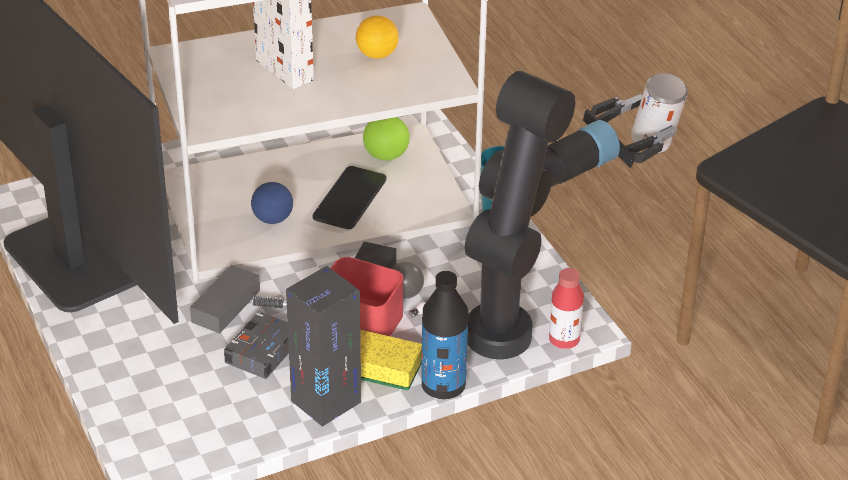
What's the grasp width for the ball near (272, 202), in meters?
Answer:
0.06
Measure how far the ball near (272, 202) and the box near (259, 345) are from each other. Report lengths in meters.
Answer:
0.29
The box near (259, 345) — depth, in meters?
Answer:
2.72
